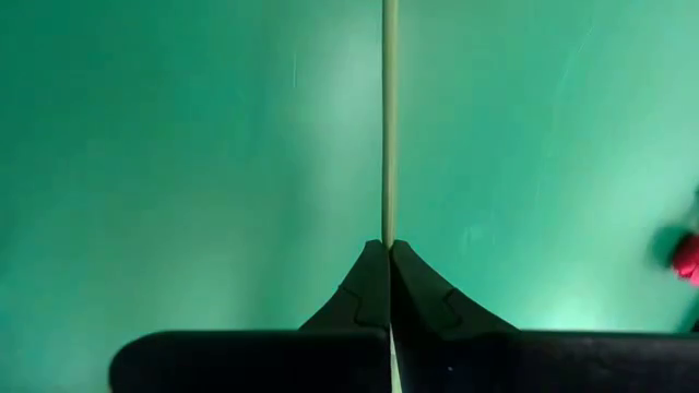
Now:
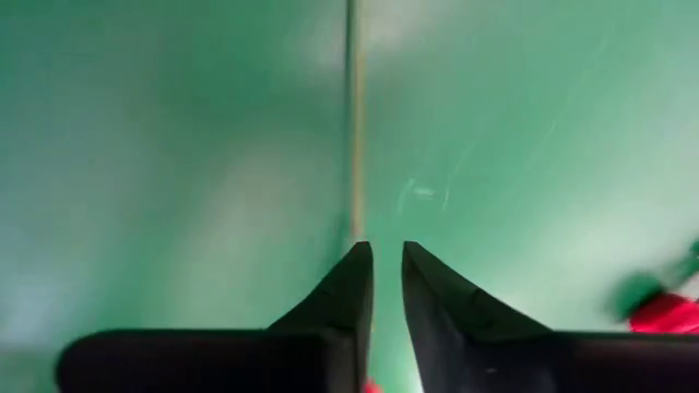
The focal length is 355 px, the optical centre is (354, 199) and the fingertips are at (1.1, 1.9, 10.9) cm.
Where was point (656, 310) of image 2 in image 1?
[692, 249]
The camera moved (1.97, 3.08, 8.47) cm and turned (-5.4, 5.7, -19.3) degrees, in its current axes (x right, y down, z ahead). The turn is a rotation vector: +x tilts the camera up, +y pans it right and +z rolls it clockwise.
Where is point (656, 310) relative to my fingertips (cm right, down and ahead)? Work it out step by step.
In image 1: (692, 249)
Lens distortion: small
Without the rotation = (692, 249) rotated by (5.4, -5.7, 19.3) degrees = (599, 306)
Parallax in x = 599 - 656 = -57 px
Pixels from centre = 599 - 354 = 245 px
Depth = (focal length × move right - pixels from centre × move ahead) / parallax = (355 × 1.97 - 245 × 8.47) / (-57) = (699.35 - 2075.15) / (-57) = -1375.8 / (-57) = 24.1 cm
Right of the camera ≈ 20.8 cm
Down from the camera ≈ 7.7 cm
From the fingertips = (right, down, depth) - fingertips = (20.8, 7.7, 24.1) - (1.1, 1.9, 10.9) = (19.7, 5.8, 13.2) cm
Between the fingers? no
